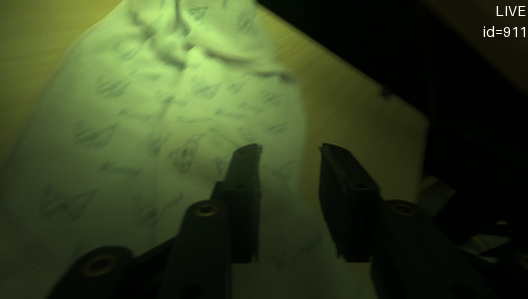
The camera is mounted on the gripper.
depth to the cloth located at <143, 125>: 24 cm
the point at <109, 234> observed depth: 17 cm
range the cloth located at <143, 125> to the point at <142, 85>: 6 cm
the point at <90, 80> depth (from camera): 25 cm
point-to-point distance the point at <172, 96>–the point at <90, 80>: 7 cm
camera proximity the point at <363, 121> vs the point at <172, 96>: the point at <172, 96>
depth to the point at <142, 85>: 27 cm
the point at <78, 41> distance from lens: 28 cm
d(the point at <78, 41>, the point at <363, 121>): 36 cm
